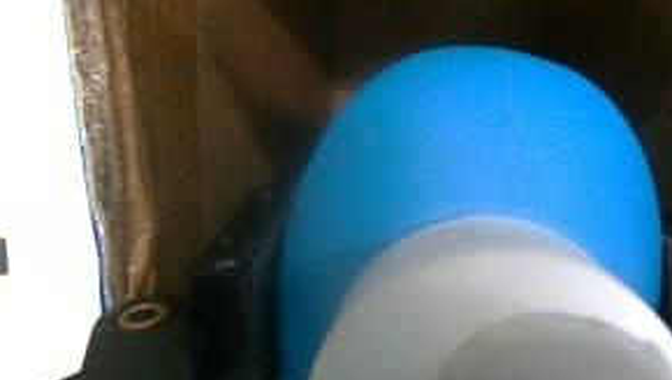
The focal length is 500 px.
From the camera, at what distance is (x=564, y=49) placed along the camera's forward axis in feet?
0.577

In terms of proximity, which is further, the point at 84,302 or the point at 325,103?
the point at 84,302

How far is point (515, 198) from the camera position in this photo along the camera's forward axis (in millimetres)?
67

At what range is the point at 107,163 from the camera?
0.237ft

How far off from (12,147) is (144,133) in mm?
247

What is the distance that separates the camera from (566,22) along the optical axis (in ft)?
0.564

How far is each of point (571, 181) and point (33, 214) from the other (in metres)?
0.295

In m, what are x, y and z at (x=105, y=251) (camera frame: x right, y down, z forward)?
(-0.033, 0.009, 0.077)

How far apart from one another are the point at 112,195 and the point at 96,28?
0.023 metres

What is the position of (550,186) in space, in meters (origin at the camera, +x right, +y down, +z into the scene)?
(0.030, 0.000, 0.067)

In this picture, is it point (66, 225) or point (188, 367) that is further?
point (66, 225)

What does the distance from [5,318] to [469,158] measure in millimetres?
324

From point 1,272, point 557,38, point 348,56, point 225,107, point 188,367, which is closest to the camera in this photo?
point 188,367

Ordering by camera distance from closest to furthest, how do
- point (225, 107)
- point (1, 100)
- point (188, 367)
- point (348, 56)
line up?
point (188, 367) → point (225, 107) → point (348, 56) → point (1, 100)

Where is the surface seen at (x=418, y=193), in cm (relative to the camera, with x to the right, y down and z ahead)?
(1.1, 0.0, 6.9)

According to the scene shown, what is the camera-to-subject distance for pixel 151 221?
80 millimetres

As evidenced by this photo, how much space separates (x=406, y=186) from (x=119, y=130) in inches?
1.55

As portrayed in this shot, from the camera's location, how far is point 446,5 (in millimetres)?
208

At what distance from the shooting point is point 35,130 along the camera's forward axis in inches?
10.92

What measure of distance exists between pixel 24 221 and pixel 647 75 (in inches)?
12.02

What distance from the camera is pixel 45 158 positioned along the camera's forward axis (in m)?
0.280

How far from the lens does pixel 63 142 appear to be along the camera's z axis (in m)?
0.275

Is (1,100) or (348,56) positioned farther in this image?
(1,100)
